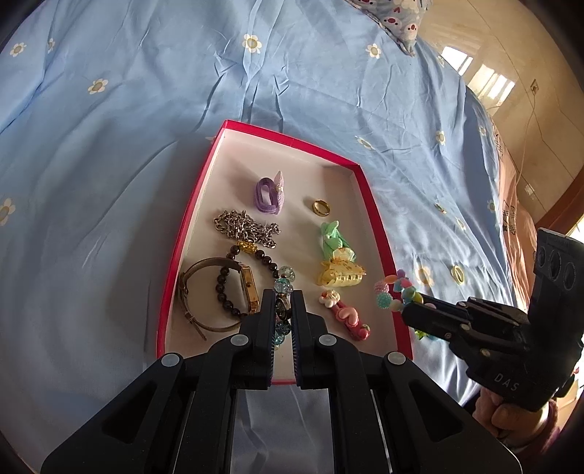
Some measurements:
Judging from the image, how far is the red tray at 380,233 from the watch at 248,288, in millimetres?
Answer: 178 mm.
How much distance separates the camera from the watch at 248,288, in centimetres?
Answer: 15.9 cm.
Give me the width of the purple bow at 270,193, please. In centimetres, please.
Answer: 3.1 cm.
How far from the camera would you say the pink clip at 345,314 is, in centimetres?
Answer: 18.9 cm.
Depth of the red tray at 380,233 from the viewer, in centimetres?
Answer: 25.6 cm.
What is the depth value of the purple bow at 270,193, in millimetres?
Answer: 237 mm.
